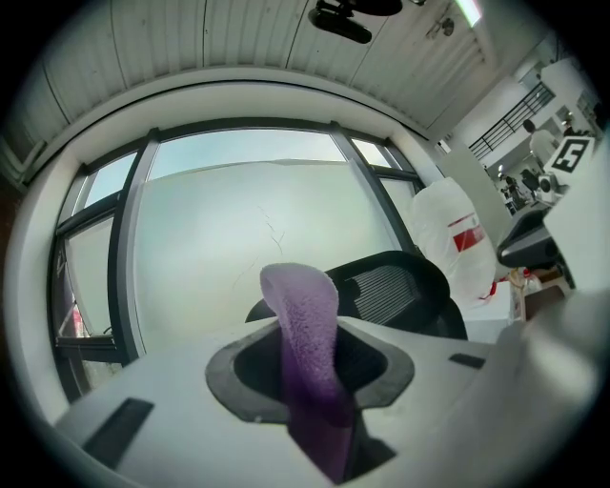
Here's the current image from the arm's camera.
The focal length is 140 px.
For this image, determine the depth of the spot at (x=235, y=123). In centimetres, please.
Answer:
93.9 centimetres from the camera.
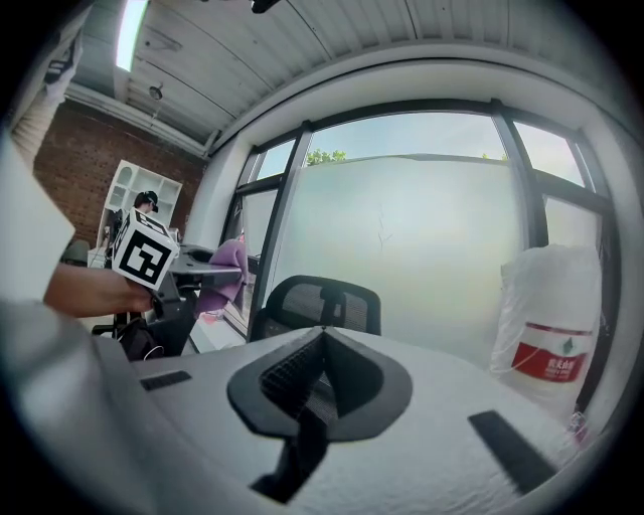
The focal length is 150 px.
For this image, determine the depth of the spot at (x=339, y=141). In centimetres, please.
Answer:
114.7 centimetres from the camera.
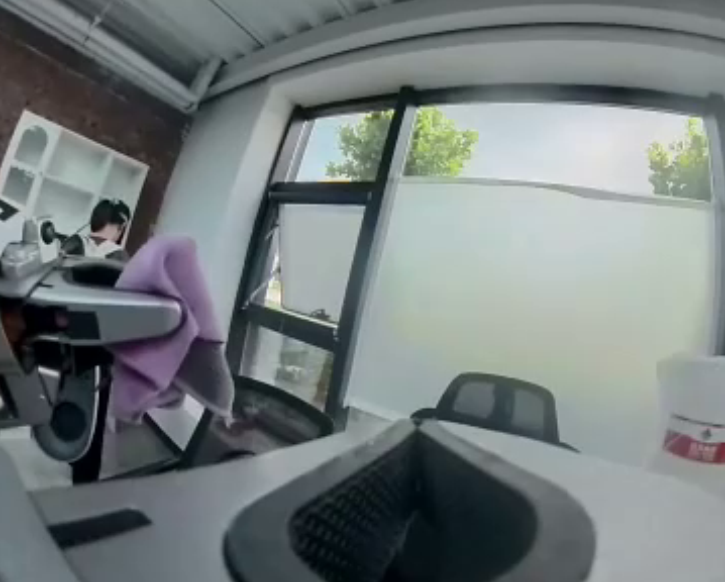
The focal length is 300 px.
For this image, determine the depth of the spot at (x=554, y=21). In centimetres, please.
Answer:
88.8 centimetres from the camera.
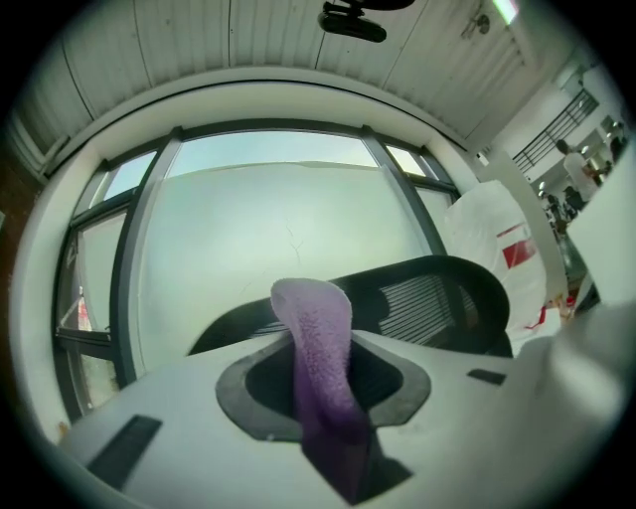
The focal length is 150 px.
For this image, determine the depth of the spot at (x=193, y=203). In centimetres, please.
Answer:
62.7 centimetres from the camera.
